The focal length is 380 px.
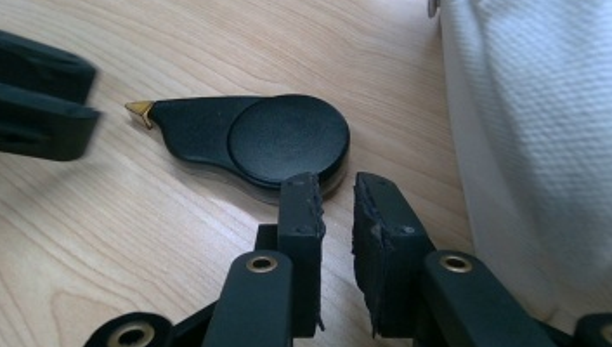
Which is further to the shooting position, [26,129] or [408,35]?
[408,35]

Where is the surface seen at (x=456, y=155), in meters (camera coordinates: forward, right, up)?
(0.158, 0.063, 0.008)

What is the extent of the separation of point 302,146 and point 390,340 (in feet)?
0.24

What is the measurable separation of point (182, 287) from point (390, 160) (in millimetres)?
95

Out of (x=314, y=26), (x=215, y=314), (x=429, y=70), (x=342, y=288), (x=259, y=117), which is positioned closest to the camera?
(x=215, y=314)

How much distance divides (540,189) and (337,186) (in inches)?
3.92

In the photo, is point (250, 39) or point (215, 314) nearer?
point (215, 314)

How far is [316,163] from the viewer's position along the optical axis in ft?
0.45

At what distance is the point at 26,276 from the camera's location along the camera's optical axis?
0.13m

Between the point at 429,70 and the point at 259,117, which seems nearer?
the point at 259,117

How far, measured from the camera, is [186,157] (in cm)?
14.7

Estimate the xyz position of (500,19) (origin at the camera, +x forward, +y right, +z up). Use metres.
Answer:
(0.062, 0.032, 0.025)

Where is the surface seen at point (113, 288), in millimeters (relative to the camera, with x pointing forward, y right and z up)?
(128, -66, -40)

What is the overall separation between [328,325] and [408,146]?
0.275 feet

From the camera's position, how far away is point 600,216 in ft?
0.17

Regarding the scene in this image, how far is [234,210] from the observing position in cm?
14.7

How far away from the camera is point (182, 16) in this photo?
0.23 meters

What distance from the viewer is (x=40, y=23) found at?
230 millimetres

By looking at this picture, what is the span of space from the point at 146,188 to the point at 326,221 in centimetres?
7.5

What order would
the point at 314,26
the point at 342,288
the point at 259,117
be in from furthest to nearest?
the point at 314,26
the point at 259,117
the point at 342,288

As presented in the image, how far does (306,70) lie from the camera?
0.20 meters

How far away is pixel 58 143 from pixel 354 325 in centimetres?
12.8

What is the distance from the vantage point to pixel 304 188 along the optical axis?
3.65 inches
